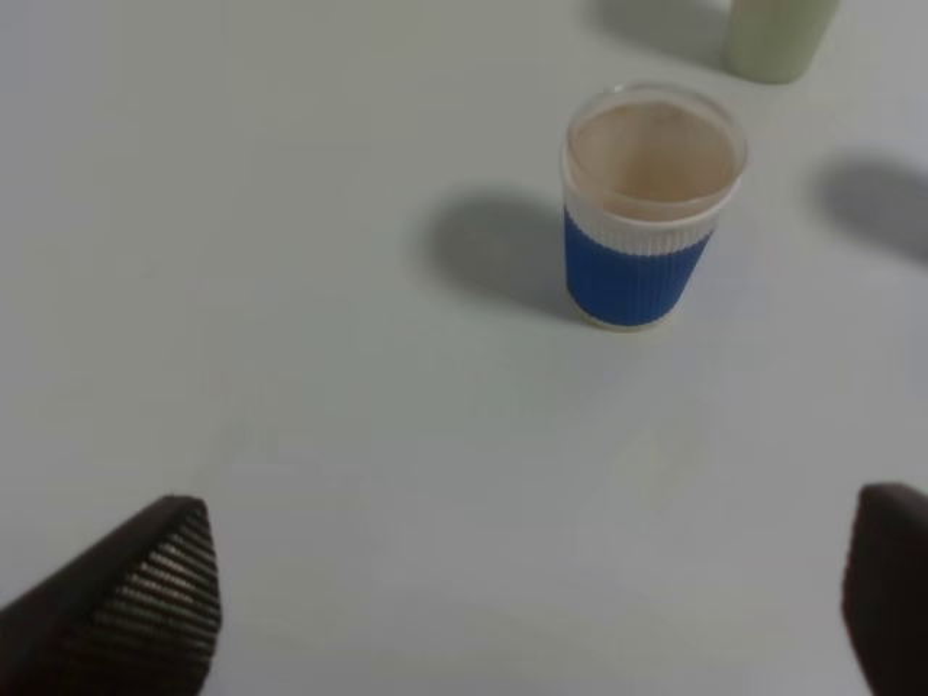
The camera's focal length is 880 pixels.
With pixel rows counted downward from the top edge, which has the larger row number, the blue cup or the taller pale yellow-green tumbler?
the blue cup
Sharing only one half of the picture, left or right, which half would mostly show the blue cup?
right
